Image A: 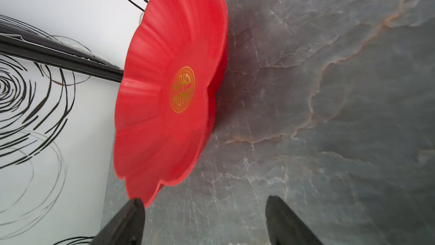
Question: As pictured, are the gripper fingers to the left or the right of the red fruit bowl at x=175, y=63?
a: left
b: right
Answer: b

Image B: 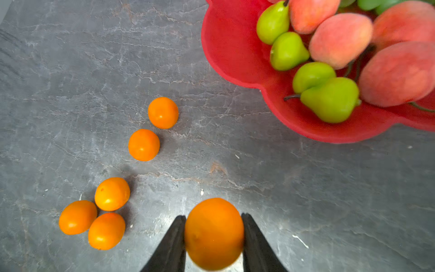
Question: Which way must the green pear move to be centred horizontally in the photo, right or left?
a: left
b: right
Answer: a

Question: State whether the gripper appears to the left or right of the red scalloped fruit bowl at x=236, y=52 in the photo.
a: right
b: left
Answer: b

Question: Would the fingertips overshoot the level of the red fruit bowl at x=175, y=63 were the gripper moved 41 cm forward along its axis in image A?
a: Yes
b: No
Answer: a

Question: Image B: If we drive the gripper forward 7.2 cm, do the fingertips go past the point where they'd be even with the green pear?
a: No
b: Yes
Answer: a

